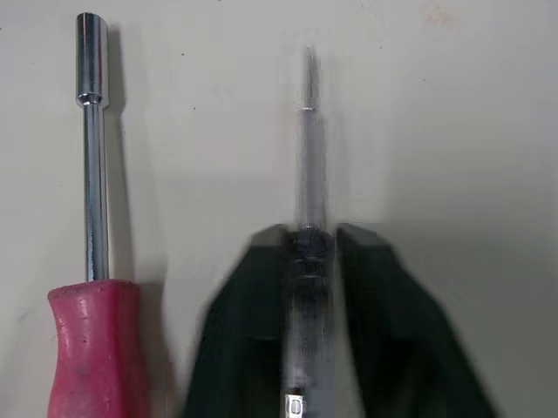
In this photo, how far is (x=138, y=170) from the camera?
0.105m

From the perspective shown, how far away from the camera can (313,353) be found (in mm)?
91

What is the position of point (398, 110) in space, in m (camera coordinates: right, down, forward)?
(0.038, -0.032, 0.112)

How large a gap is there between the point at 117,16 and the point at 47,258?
84 mm

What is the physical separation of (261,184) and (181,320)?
0.151 feet

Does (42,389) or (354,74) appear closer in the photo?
(42,389)

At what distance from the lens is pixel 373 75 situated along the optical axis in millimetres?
114

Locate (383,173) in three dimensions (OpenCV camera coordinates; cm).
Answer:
(3.2, -1.1, 10.7)

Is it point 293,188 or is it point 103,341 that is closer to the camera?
point 103,341

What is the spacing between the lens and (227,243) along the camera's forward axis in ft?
0.332

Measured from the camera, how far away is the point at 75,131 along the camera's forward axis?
106 mm

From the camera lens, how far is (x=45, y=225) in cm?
9.8

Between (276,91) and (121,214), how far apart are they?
2.45 inches

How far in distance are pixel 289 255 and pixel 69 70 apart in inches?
3.68

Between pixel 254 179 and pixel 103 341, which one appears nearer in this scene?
pixel 103 341

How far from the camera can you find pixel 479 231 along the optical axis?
0.103 meters

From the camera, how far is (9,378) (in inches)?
3.54

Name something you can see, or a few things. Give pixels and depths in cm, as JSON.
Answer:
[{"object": "thin metal shaft", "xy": [307, 139], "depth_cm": 10.8}, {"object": "red-handled nut driver", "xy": [91, 175], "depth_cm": 10.0}]
